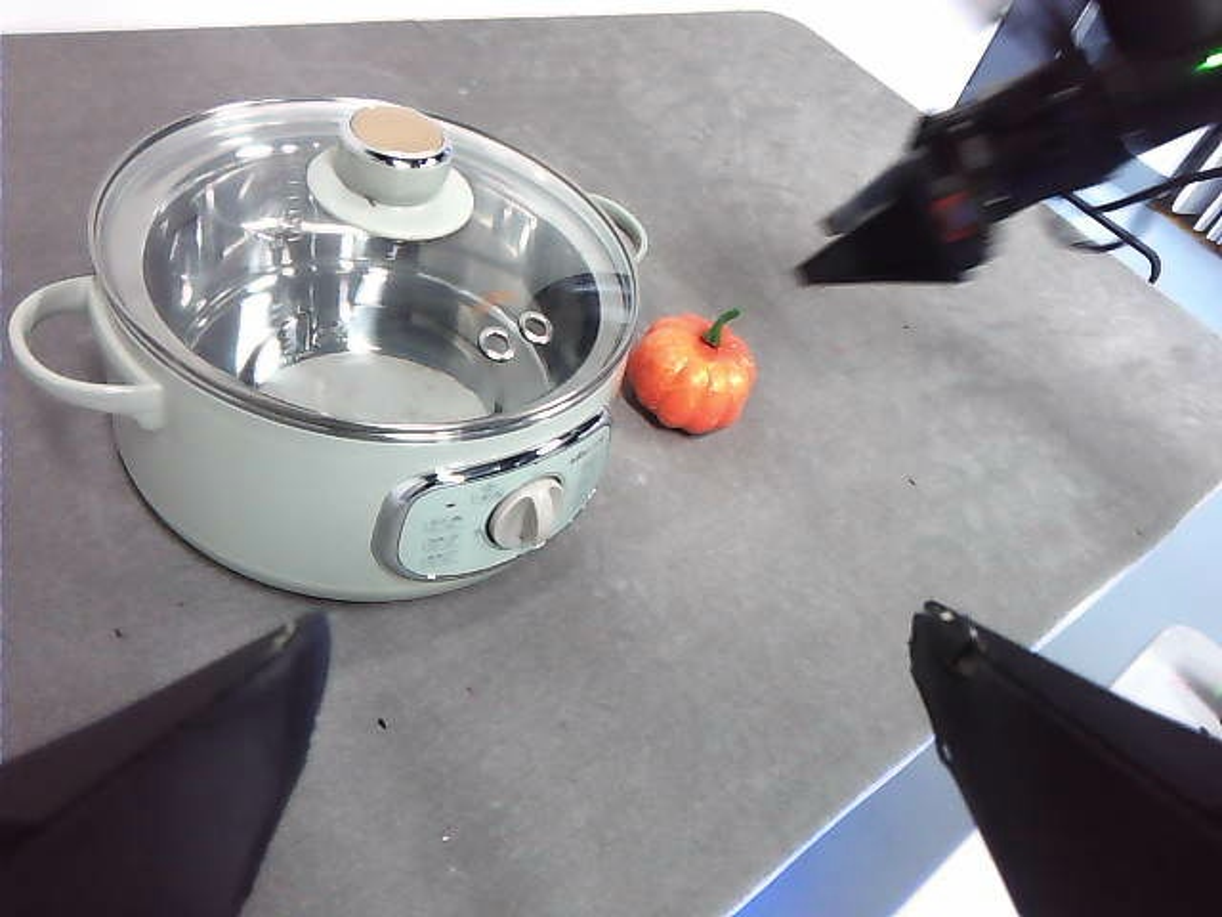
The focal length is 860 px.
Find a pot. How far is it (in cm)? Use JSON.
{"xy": [354, 365], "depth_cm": 51.7}
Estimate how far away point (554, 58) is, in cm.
88.6
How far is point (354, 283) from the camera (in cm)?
48.1
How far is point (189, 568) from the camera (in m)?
0.423
